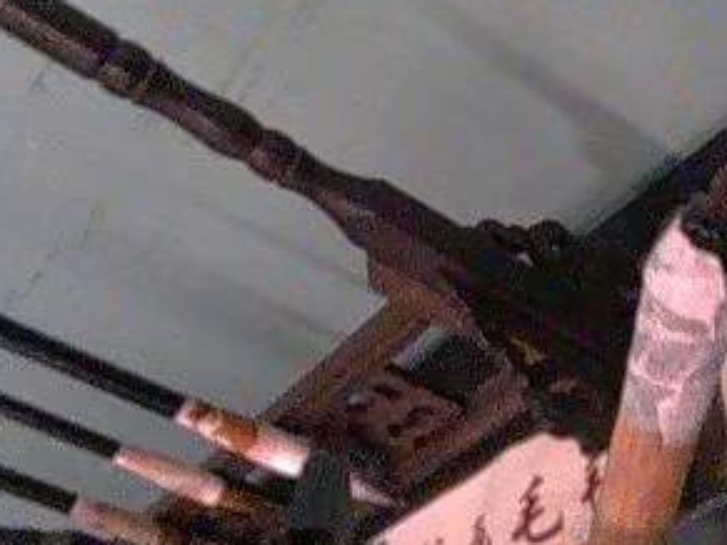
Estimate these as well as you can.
camera to the spot at x=490, y=333 longer than camera to the spot at x=213, y=291? No
The spot at x=33, y=3 closer than 38cm to the lens? Yes
Say which is more distant from the camera: the spot at x=530, y=236 or the spot at x=196, y=341. The spot at x=196, y=341
